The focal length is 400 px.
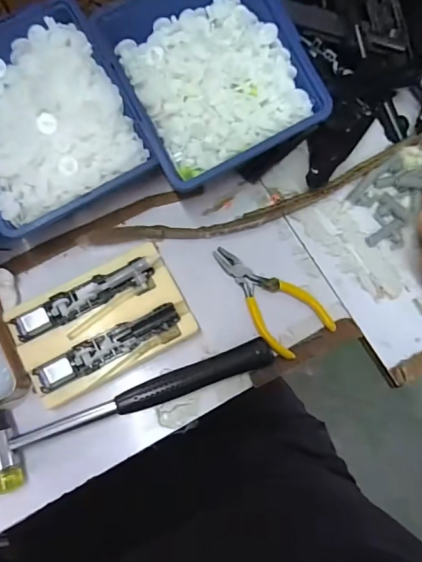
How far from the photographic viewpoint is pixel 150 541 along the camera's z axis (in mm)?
383

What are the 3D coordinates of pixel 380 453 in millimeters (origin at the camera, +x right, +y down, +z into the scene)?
(429, 438, 1004)

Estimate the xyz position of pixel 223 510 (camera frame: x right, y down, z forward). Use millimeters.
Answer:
(13, 244, 406)

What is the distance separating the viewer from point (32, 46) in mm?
338

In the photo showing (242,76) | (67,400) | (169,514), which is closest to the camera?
(67,400)

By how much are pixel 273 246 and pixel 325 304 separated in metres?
0.069

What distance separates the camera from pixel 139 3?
13.48 inches

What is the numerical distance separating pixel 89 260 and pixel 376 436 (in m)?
0.940

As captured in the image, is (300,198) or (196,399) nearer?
(196,399)

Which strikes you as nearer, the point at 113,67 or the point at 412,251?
the point at 113,67

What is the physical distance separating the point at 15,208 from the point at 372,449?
1.030 m

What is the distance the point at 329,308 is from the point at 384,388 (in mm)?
762

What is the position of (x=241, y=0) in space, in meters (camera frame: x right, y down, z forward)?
(0.026, -0.246, 0.371)

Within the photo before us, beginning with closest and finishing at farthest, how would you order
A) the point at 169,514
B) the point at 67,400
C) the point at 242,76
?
the point at 67,400 < the point at 242,76 < the point at 169,514

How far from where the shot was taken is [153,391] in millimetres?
312

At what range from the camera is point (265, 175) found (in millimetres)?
392

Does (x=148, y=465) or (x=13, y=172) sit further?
(x=148, y=465)

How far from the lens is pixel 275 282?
35.1cm

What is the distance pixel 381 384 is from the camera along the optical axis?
100.2cm

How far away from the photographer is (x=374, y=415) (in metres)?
1.014

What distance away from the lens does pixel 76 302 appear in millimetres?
322

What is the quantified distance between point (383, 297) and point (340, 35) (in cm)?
23.4

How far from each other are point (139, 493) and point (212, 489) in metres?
0.078
